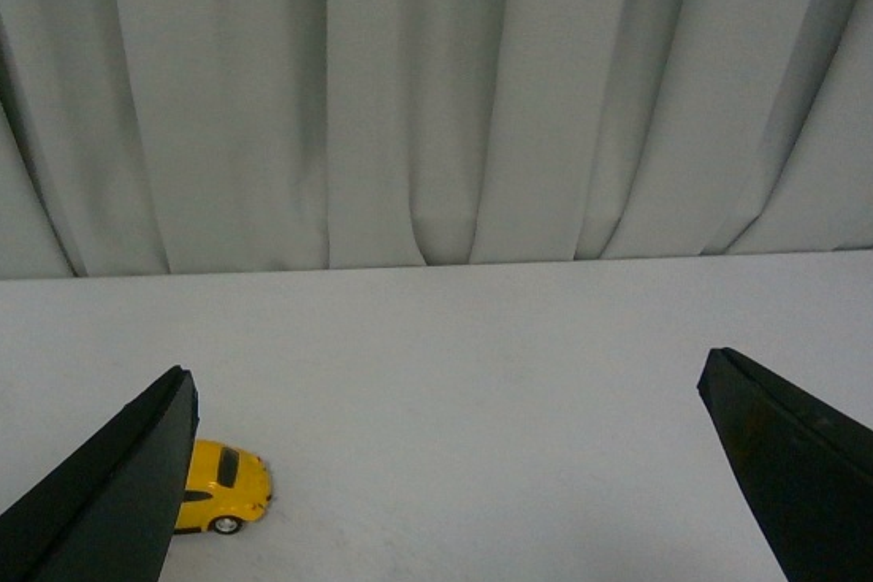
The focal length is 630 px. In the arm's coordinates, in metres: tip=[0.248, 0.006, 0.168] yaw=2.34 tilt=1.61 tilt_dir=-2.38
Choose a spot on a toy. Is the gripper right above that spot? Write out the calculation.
Toy: at (224, 486)
Where the gripper would land: below the image
Gap right in the image: about -0.092 m
Gap up in the image: about 0.162 m
Image right, in the arm's axes = (cos(yaw), sin(yaw)) = (cos(2.34), sin(2.34)) = (-0.696, 0.718)
Image up, in the arm's axes = (-sin(yaw), cos(yaw)) = (-0.718, -0.696)
Move = gap right * image right + gap up * image up = -0.092 * (-0.696, 0.718) + 0.162 * (-0.718, -0.696) = (-0.052, -0.179) m
Goal = tip + move = (0.248, 0.006) + (-0.052, -0.179) = (0.196, -0.173) m
Distance to move = sqrt((-0.052)^2 + (-0.179)^2) = 0.186 m
Lined up (within 0.02 m)? 0.186 >= 0.02, so no
